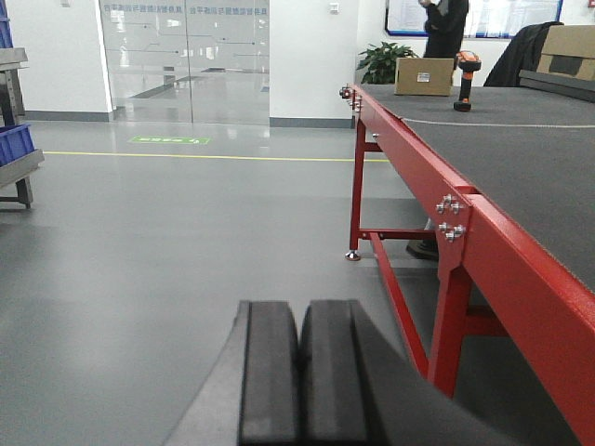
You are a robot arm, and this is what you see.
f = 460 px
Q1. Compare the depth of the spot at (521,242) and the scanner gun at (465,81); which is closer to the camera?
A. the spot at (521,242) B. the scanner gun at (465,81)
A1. A

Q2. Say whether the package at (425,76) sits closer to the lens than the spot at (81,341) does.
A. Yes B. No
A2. B

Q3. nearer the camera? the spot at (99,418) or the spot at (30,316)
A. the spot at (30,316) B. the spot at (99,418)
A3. B

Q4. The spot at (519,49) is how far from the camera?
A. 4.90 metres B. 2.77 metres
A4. B

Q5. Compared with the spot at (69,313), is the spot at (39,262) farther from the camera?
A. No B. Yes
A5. B

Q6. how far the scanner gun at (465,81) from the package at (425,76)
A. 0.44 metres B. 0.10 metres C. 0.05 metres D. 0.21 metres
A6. A

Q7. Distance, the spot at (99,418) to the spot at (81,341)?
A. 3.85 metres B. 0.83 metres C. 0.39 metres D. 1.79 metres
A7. C

